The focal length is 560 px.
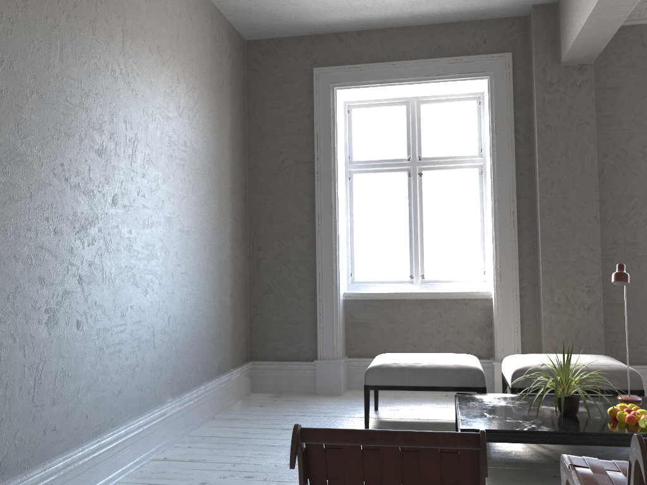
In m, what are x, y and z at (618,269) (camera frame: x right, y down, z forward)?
(1.63, 0.16, 3.36)

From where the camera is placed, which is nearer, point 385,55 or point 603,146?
point 603,146

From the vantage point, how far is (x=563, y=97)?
4.60 metres

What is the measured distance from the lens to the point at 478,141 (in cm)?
529

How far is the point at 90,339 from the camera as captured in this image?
9.36 feet

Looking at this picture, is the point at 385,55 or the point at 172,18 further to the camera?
the point at 385,55

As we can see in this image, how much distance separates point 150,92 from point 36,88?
3.38ft

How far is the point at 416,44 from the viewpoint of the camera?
5026mm

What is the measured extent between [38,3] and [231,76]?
95.4 inches

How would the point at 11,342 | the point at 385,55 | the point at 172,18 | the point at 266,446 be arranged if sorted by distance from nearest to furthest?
1. the point at 11,342
2. the point at 266,446
3. the point at 172,18
4. the point at 385,55

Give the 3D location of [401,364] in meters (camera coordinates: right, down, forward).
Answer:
(0.37, 0.85, 3.89)

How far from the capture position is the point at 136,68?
3.36 m

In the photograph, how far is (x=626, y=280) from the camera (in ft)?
10.8

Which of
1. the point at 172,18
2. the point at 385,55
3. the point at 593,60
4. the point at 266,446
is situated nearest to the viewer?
the point at 266,446

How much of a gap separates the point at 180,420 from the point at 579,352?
3098 millimetres

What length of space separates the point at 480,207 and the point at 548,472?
2.72 meters

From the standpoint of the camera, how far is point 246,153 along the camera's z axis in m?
5.25

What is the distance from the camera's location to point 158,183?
3.59 meters

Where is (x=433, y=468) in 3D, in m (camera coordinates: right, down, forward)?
(0.23, 0.61, 1.51)

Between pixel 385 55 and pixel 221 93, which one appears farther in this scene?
pixel 385 55

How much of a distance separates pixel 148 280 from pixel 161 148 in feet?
2.83

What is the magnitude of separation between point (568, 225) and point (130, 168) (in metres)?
3.34

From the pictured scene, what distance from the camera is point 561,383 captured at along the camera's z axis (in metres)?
3.08
